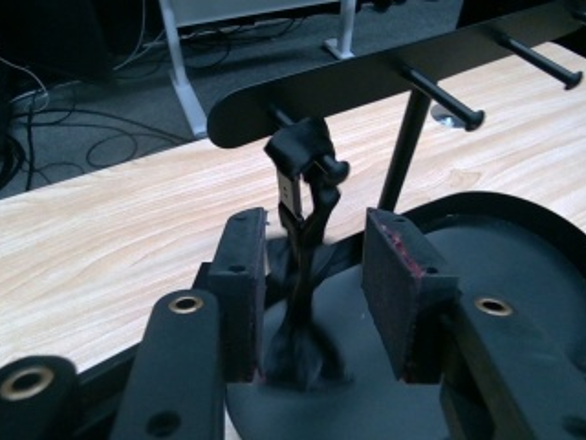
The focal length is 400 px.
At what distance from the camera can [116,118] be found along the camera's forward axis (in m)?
1.46

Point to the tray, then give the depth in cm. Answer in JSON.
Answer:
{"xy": [555, 255], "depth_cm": 33.5}

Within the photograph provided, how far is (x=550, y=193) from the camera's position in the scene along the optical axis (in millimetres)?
386

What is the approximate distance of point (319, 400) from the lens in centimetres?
25.9

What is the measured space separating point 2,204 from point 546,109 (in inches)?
23.32

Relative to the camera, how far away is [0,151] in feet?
4.22

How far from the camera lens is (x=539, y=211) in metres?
0.33

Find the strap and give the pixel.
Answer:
(304, 220)

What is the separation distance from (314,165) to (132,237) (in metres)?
0.26

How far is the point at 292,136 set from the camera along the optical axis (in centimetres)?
12.7

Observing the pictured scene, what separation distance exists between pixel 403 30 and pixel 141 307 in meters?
2.05

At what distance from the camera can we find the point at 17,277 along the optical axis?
1.022 feet

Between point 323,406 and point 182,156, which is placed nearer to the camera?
point 323,406

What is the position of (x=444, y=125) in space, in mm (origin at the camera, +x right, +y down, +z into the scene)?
(168, -106, 452)

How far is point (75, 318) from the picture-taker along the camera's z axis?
0.956ft

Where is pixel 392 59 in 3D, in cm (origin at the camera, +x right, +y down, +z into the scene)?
(4.0, -6.5, 16.3)

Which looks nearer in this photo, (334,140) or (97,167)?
(334,140)

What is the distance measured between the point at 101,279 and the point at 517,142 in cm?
43.3

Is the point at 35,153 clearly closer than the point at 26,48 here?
Yes
